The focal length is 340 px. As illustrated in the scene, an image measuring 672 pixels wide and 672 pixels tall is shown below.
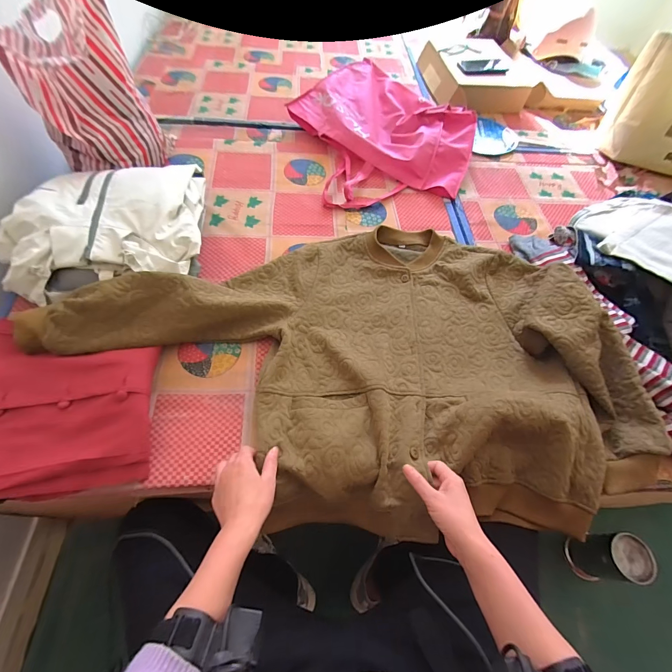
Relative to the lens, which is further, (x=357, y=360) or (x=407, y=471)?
(x=357, y=360)

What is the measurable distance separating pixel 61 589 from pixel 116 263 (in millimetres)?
884

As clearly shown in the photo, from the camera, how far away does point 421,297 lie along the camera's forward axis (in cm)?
74.1

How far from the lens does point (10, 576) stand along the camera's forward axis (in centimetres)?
76.1

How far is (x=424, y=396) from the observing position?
0.597m

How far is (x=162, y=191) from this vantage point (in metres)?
0.689

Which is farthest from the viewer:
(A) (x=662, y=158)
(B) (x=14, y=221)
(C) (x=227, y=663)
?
(A) (x=662, y=158)

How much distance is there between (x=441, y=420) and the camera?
56.6cm

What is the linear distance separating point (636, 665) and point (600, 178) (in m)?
1.398

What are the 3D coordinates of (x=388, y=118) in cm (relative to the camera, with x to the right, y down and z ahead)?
(16.9, -69.8, 108.9)

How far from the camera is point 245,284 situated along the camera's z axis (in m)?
0.729

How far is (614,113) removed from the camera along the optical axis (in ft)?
3.501

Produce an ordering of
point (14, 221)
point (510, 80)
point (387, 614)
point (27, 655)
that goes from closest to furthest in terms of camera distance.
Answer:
point (387, 614), point (14, 221), point (27, 655), point (510, 80)

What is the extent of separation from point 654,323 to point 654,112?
2.331 ft

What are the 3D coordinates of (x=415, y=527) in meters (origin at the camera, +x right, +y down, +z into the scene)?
(0.116, 0.280, 0.497)

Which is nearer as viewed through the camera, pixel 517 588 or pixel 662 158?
pixel 517 588

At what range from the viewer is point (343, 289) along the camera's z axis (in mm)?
731

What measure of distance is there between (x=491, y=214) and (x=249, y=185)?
2.154ft

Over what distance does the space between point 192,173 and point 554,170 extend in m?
1.068

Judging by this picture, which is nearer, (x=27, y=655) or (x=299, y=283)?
(x=299, y=283)

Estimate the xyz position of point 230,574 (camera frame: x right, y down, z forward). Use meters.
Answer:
(-0.115, 0.259, 0.369)

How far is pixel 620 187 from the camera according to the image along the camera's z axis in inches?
39.99

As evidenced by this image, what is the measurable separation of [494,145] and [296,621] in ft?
4.364
